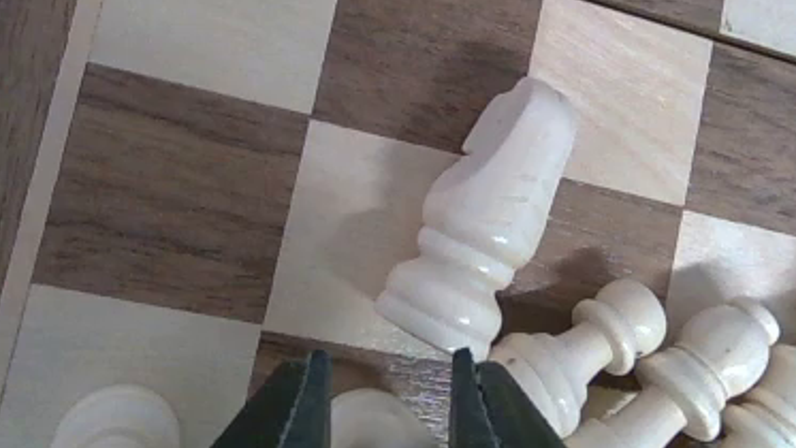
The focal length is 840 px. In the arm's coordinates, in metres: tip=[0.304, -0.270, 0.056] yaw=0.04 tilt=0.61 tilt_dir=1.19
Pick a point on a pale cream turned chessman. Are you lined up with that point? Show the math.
Pale cream turned chessman: at (718, 357)
Where the gripper would land if lowered vertically: (392, 405)
Offset right in the image ≈ 0.051 m
Offset up in the image ≈ 0.001 m
Image right, in the arm's axes = (cos(yaw), sin(yaw)) = (cos(0.04), sin(0.04)) = (0.999, 0.040)
Image up, in the arm's axes = (-sin(yaw), cos(yaw)) = (-0.040, 0.999)
Move = offset right × image right + offset up × image up = 0.051 × (0.999, 0.040) + 0.001 × (-0.040, 0.999) = (0.051, 0.003) m
Goal = tip + move = (0.304, -0.270) + (0.051, 0.003) = (0.355, -0.267) m
Distance to move = √(0.051² + 0.003²) = 0.051 m
Lined up (within 0.02 m)? 0.051 ≥ 0.02, so no
